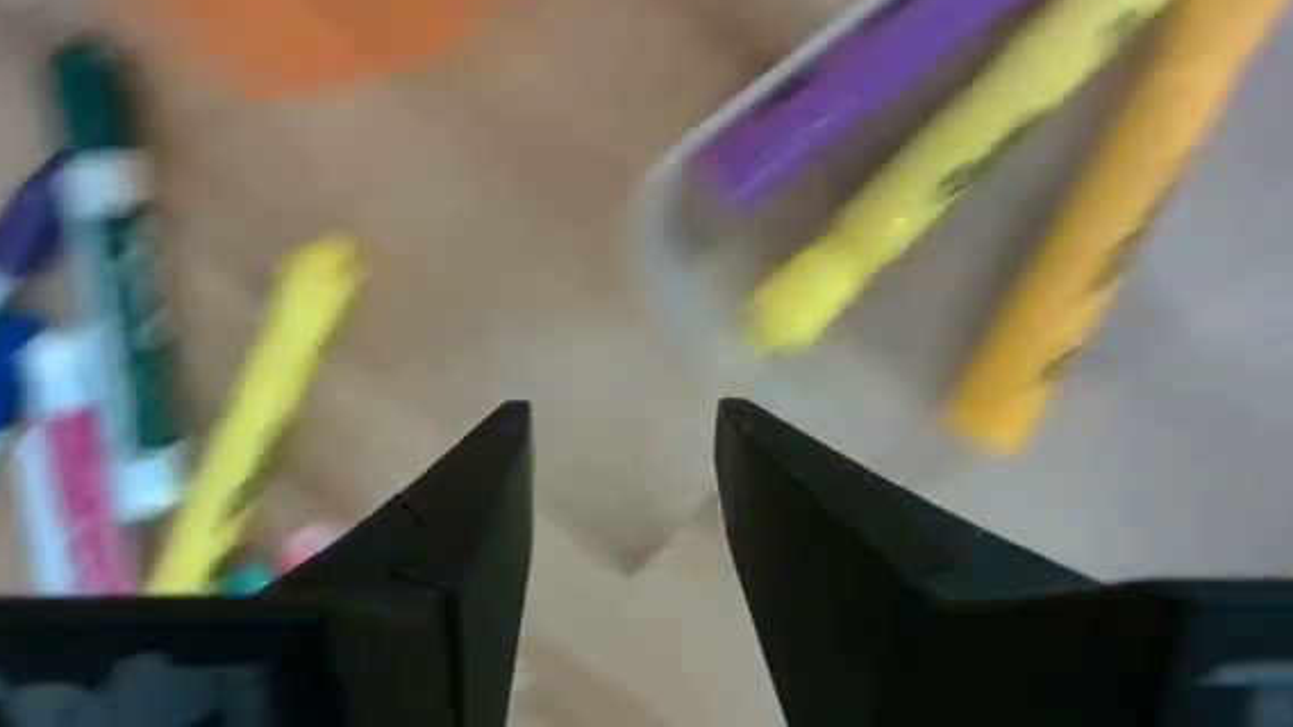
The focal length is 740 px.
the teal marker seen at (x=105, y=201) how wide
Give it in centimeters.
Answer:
About 1.9cm
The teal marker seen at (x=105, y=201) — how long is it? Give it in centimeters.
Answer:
About 12.3cm
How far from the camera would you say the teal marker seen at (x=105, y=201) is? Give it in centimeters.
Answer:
About 18.2cm
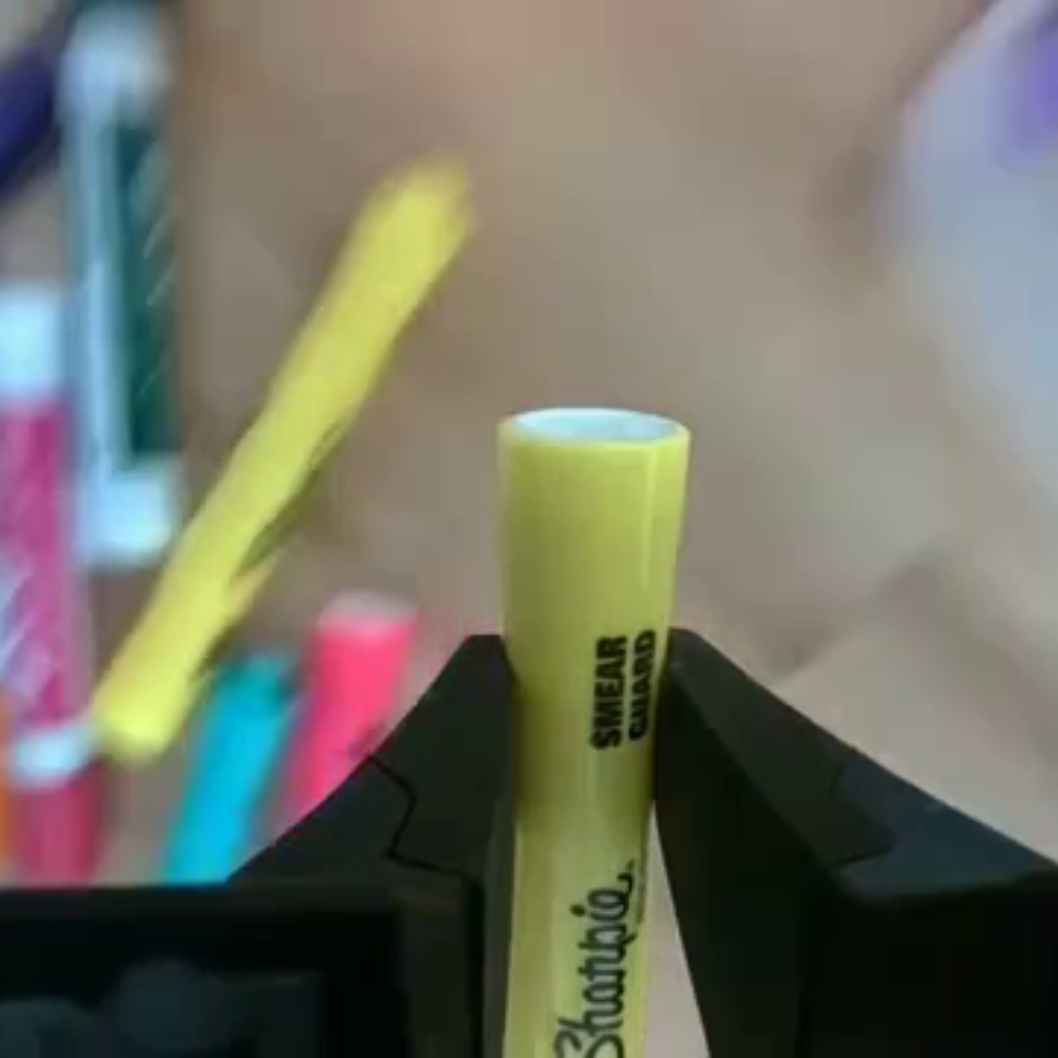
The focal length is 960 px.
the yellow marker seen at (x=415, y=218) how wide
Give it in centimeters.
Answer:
About 1.5cm
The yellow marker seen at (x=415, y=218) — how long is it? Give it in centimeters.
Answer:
About 13.1cm
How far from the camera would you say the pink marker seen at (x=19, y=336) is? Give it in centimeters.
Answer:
About 17.2cm
